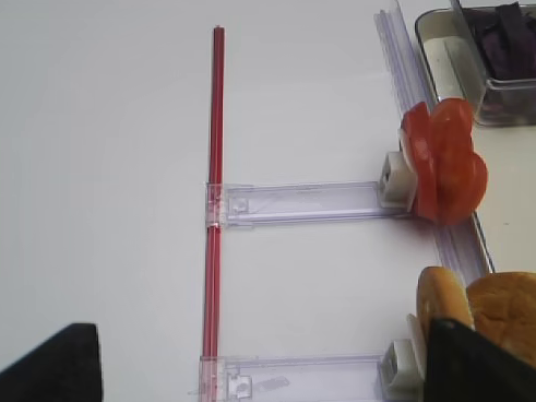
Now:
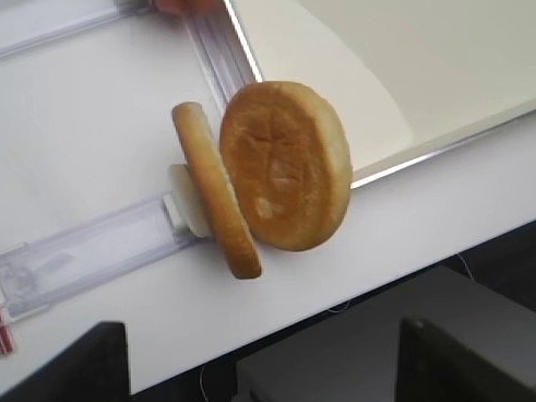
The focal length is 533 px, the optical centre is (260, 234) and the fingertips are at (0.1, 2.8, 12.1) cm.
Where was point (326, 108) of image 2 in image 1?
out of view
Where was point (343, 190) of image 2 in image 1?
out of view
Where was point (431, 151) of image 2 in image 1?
out of view
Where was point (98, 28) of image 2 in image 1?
[360, 221]
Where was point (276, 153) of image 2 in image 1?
[511, 332]
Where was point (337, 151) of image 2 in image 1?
out of view
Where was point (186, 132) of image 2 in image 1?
[440, 280]
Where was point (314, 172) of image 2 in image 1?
out of view
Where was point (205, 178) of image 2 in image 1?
[452, 316]
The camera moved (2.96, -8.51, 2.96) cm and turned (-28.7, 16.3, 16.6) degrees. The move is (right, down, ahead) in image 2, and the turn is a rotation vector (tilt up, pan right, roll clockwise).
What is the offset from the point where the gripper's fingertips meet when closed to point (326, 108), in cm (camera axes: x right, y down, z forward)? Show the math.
In image 1: out of view, so can't triangulate
Depth by eye ≈ 24.7 cm
Right of the camera = (x − centre x) × depth / focal length = (326 − 260) × 24.7 / 533 = 3.1 cm
Down from the camera = (y − centre y) × depth / focal length = (108 − 234) × 24.7 / 533 = -5.8 cm
Offset = (right, down, depth) − fingertips = (3.1, -5.8, 24.7) − (0.1, 2.8, 12.1) = (3.0, -8.6, 12.6) cm
Between the fingers? no
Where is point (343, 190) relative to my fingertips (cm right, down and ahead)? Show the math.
In image 1: out of view, so can't triangulate
Depth by eye ≈ 25.0 cm
Right of the camera = (x − centre x) × depth / focal length = (343 − 260) × 25.0 / 533 = 3.9 cm
Down from the camera = (y − centre y) × depth / focal length = (190 − 234) × 25.0 / 533 = -2.1 cm
Offset = (right, down, depth) − fingertips = (3.9, -2.1, 25.0) − (0.1, 2.8, 12.1) = (3.8, -4.9, 12.9) cm
Between the fingers? no
